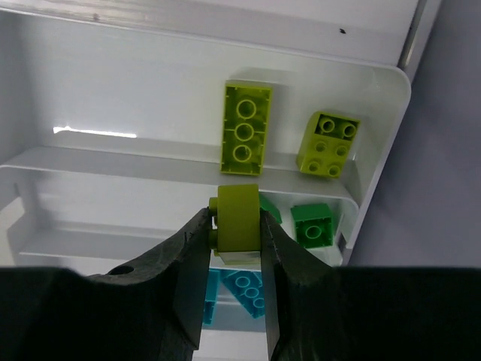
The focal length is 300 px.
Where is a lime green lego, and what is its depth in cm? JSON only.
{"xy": [248, 99], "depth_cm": 19.7}
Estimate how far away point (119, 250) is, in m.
0.249
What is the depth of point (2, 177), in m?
0.206
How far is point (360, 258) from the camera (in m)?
0.295
